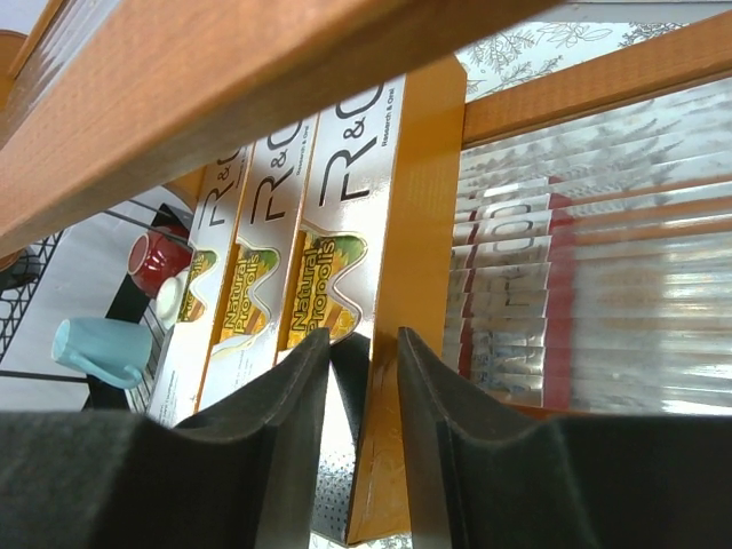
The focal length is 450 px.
gap between jaw tips and the yellow carton at (380, 200) (cm)? Digits only. -> 4.6
